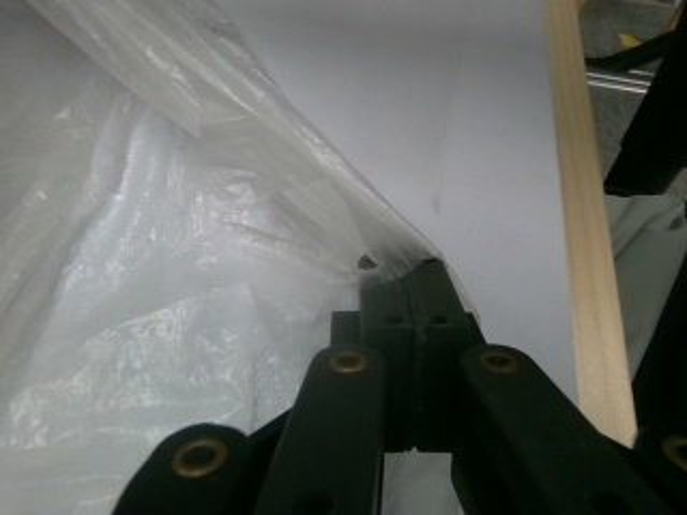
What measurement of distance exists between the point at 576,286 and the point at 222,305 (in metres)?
0.10

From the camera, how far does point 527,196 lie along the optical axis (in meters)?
0.14

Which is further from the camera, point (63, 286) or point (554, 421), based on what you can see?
point (63, 286)

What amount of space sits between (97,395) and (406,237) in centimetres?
8.4

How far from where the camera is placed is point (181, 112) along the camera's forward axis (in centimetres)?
14.1

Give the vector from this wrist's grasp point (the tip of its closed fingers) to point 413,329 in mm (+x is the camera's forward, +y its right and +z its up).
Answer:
(-33, 0, -5)

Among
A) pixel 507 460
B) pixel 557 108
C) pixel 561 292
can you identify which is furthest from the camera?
pixel 557 108

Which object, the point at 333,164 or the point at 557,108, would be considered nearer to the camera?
the point at 333,164

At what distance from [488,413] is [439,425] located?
0.066 ft

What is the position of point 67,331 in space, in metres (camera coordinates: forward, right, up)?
(0.119, -0.070, -0.019)

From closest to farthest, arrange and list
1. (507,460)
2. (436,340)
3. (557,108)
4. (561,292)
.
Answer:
(507,460), (436,340), (561,292), (557,108)

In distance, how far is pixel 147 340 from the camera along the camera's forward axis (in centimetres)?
9.9

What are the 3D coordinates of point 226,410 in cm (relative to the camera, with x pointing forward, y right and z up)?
(9.5, -2.4, -3.1)

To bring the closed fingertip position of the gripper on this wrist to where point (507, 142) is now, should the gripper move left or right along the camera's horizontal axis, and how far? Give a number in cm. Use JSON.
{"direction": "right", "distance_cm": 4.3}

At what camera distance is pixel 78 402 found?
0.11 meters

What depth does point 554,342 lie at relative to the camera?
123mm

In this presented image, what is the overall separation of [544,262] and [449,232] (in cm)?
2.9

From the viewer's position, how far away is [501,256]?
0.13 metres

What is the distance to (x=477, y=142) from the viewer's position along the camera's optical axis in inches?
5.97

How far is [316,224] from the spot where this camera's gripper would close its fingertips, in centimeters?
2.6

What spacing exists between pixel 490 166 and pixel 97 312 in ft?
0.39

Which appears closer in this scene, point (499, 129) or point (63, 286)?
point (63, 286)

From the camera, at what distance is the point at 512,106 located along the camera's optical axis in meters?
0.16

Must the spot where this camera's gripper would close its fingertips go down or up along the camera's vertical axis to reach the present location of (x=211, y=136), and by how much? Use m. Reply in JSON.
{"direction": "up", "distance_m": 0.043}

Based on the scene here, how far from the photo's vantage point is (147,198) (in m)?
0.12

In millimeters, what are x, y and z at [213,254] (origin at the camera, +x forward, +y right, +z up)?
(116, -32, 1)
